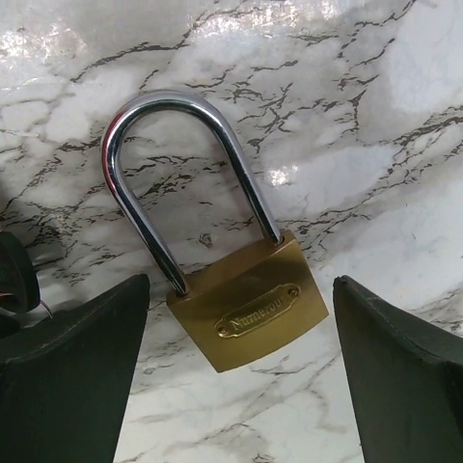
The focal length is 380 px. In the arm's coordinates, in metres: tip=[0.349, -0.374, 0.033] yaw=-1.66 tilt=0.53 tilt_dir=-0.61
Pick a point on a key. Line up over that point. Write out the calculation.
Key: pixel (1, 258)
Going straight down, the gripper lands at: (240, 283)
Error right in the picture ≈ -0.078 m
Error up in the picture ≈ 0.023 m
Picture right, in the arm's axes = (cos(yaw), sin(yaw)) = (cos(-1.66), sin(-1.66)) = (-0.089, -0.996)
Picture up, in the arm's axes = (-sin(yaw), cos(yaw)) = (0.996, -0.089)
Move = error right × picture right + error up × picture up = -0.078 × (-0.089, -0.996) + 0.023 × (0.996, -0.089) = (0.030, 0.076) m
New position = tip + move = (0.349, -0.374) + (0.030, 0.076) = (0.379, -0.298) m
Distance to move = √(0.030² + 0.076²) = 0.082 m
Already lined up (within 0.02 m)? 0.082 ≥ 0.02, so no
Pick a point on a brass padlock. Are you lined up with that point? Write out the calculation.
Brass padlock: pixel (241, 308)
Going straight down, the gripper lands at: (240, 283)
Error right in the picture ≈ 0.000 m
Error up in the picture ≈ -0.010 m
Picture right, in the arm's axes = (cos(yaw), sin(yaw)) = (cos(-1.66), sin(-1.66)) = (-0.089, -0.996)
Picture up, in the arm's axes = (-sin(yaw), cos(yaw)) = (0.996, -0.089)
Move = error right × picture right + error up × picture up = 0.000 × (-0.089, -0.996) + (-0.010) × (0.996, -0.089) = (-0.010, 0.001) m
New position = tip + move = (0.349, -0.374) + (-0.010, 0.001) = (0.339, -0.373) m
Distance to move = √((-0.010)² + 0.001²) = 0.010 m
Lined up (within 0.02 m)? 0.010 < 0.02, so yes
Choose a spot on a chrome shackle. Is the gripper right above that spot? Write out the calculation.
Chrome shackle: pixel (162, 100)
Going straight down, the gripper lands at: (240, 283)
Error right in the picture ≈ -0.022 m
Error up in the picture ≈ 0.068 m
Picture right, in the arm's axes = (cos(yaw), sin(yaw)) = (cos(-1.66), sin(-1.66)) = (-0.089, -0.996)
Picture up, in the arm's axes = (-sin(yaw), cos(yaw)) = (0.996, -0.089)
Move = error right × picture right + error up × picture up = -0.022 × (-0.089, -0.996) + 0.068 × (0.996, -0.089) = (0.070, 0.016) m
New position = tip + move = (0.349, -0.374) + (0.070, 0.016) = (0.419, -0.358) m
Distance to move = √(0.070² + 0.016²) = 0.072 m
Lined up (within 0.02 m)? 0.072 ≥ 0.02, so no
